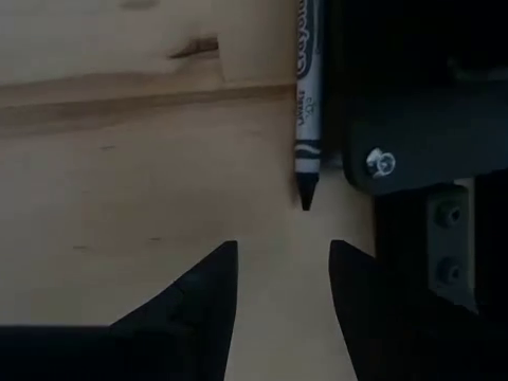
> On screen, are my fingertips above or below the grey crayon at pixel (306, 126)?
below
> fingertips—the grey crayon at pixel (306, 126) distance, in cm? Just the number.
3.9
